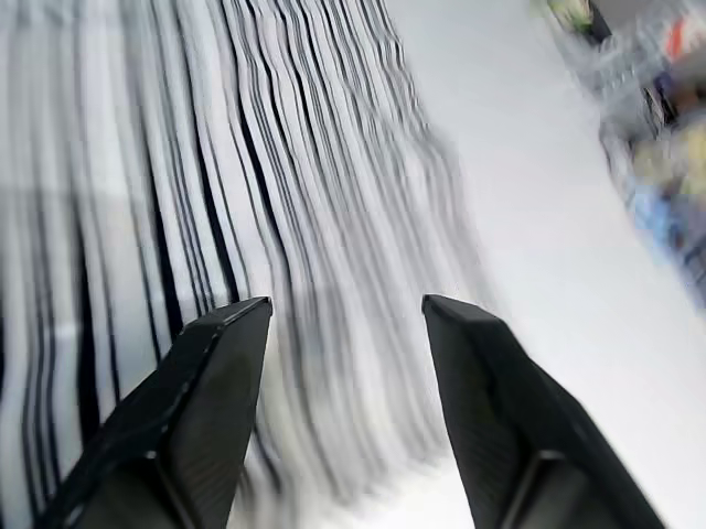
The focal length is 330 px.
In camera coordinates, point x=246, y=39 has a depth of 17 cm.
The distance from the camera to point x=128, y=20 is 14 cm.
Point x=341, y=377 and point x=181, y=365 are 8 cm apart.
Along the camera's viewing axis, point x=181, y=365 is 6 cm out.
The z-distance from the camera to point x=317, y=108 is 18 cm.
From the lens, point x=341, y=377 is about 13 cm away.
